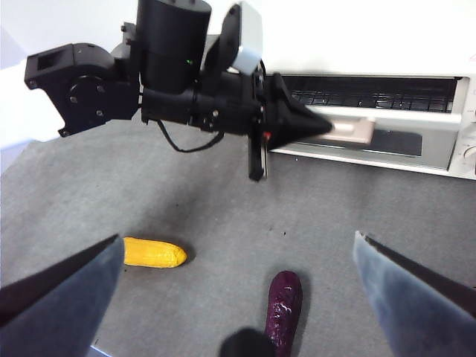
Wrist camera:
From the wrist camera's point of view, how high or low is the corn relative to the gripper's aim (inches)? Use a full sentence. The gripper's vertical error to the corn, expressed in its own frame, is 8.8 inches down.
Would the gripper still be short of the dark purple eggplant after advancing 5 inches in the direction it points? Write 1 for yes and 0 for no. 1
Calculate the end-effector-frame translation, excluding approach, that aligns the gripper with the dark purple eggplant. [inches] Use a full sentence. The sideways and vertical offset from the gripper's axis to the dark purple eggplant is 2.0 inches to the right and 8.8 inches down.
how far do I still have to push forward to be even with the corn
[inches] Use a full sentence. The gripper's remaining advance to be level with the corn is 12.9 inches.
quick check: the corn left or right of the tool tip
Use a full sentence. To grasp the corn, the jaws have to slide left.
